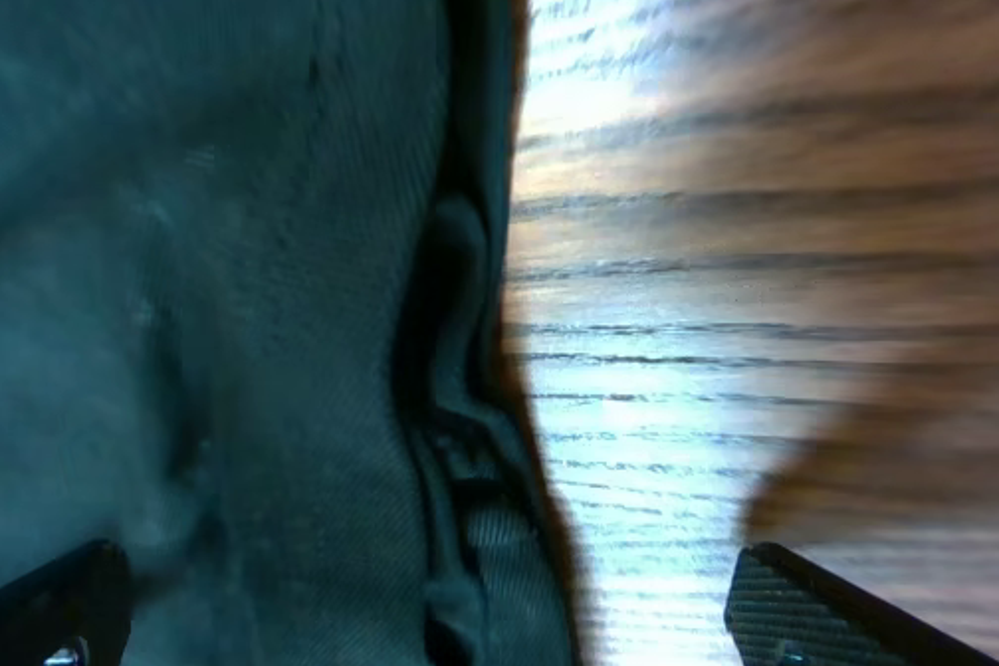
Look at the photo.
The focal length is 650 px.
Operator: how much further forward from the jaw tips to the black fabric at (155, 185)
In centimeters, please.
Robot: 3
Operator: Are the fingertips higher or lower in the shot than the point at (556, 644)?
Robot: higher
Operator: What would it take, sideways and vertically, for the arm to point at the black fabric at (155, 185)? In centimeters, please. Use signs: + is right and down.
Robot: (-4, -5)
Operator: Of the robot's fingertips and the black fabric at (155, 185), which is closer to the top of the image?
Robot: the black fabric at (155, 185)
